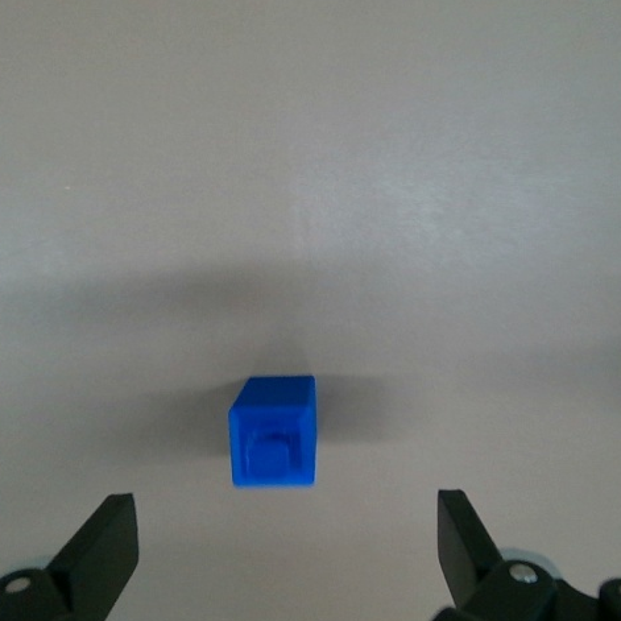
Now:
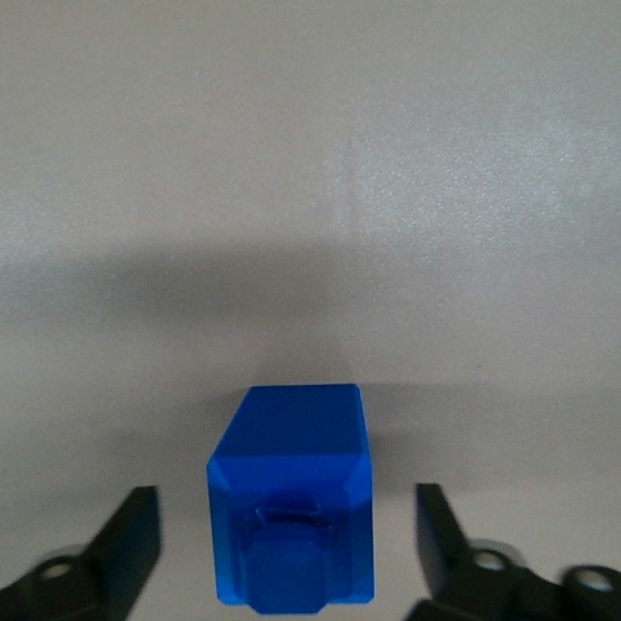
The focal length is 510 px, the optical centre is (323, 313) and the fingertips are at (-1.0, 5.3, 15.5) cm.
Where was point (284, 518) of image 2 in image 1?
[267, 438]
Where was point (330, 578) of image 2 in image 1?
[290, 465]
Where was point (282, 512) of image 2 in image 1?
[267, 433]
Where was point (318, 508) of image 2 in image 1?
[285, 431]
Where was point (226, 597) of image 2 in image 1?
[237, 479]
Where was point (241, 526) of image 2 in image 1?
[246, 441]
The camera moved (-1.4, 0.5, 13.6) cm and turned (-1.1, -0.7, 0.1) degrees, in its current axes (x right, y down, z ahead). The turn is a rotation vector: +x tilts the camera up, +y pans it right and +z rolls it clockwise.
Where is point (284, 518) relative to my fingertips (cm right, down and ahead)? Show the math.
In image 1: (267, 438)
Lens distortion: small
Without the rotation = (267, 438) rotated by (1.1, 0.7, -0.1) degrees = (274, 428)
Disparity in y = 428 - 518 = -90 px
Pixels from centre = 428 - 313 = 115 px
Depth = (focal length * move down - pixels from centre * move ahead) / disparity = (510 * 0.5 - 115 * 13.6) / (-90) = (255 - 1564) / (-90) = -1309 / (-90) = 14.5 cm
Right of the camera = (x - centre x) * depth / focal length = (284 - 323) * 14.5 / 510 = -1.1 cm
Down from the camera = (y - centre y) * depth / focal length = (518 - 313) * 14.5 / 510 = 5.8 cm
Offset = (right, down, depth) - fingertips = (-1.1, 5.8, 14.5) - (-1.0, 5.3, 15.5) = (-0.1, 0.5, -1.0) cm
Would closing now pinch that exact spot? yes
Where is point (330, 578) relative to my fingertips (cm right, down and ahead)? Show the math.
In image 1: (290, 465)
Lens distortion: small
Without the rotation = (290, 465) rotated by (1.1, 0.7, -0.1) degrees = (297, 454)
Disparity in y = 454 - 578 = -124 px
Pixels from centre = 454 - 313 = 141 px
Depth = (focal length * move down - pixels from centre * move ahead) / disparity = (510 * 0.5 - 141 * 13.6) / (-124) = (255 - 1917.6) / (-124) = -1662.6 / (-124) = 13.4 cm
Right of the camera = (x - centre x) * depth / focal length = (330 - 323) * 13.4 / 510 = 0.2 cm
Down from the camera = (y - centre y) * depth / focal length = (578 - 313) * 13.4 / 510 = 7.0 cm
Offset = (right, down, depth) - fingertips = (0.2, 7.0, 13.4) - (-1.0, 5.3, 15.5) = (1.2, 1.7, -2.1) cm
Would closing now pinch that exact spot? maybe
